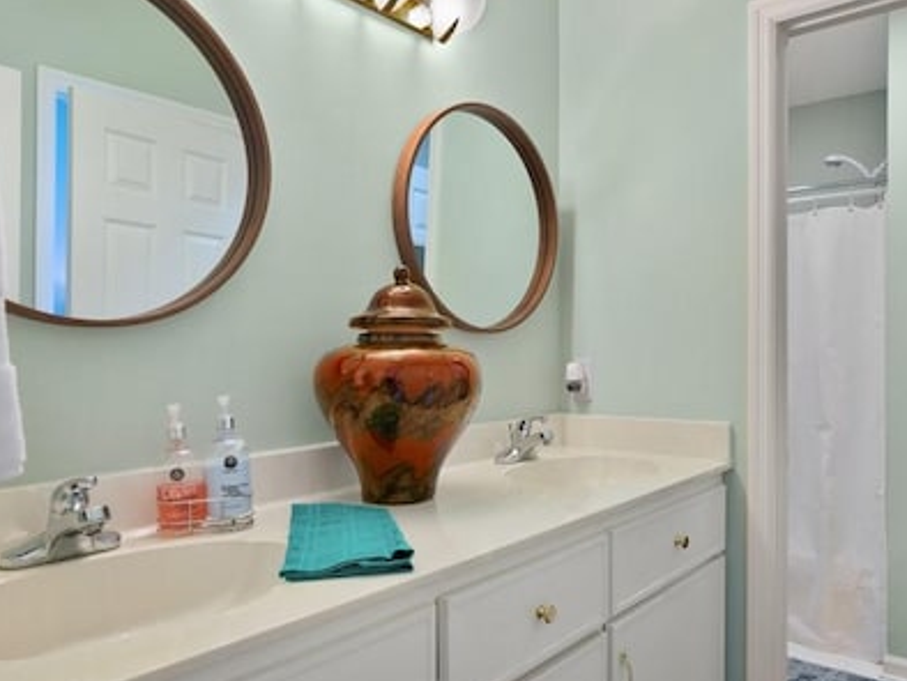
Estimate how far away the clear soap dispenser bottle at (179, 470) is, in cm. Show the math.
Edges: (177, 404), (176, 536)
Actual span ≈ 22.4 cm
Span in pixels = √((177 − 176)² + (536 − 404)²) = 132 px
Focal length ≈ 690 px
Distance from the camera = focal length × actual span / span in pixels = 690 × 22.4 / 132 = 117.1 cm
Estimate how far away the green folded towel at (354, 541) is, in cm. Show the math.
Edges: (283, 559), (414, 550)
Actual span ≈ 19.2 cm
Span in pixels = √((414 − 283)² + (559 − 550)²) = 131 px
Distance from the camera = focal length × actual span / span in pixels = 690 × 19.2 / 131 = 101.1 cm
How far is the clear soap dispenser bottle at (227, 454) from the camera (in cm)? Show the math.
Edges: (227, 395), (229, 530)
Actual span ≈ 23.0 cm
Span in pixels = √((229 − 227)² + (530 − 395)²) = 135 px
Distance from the camera = focal length × actual span / span in pixels = 690 × 23.0 / 135 = 117.6 cm
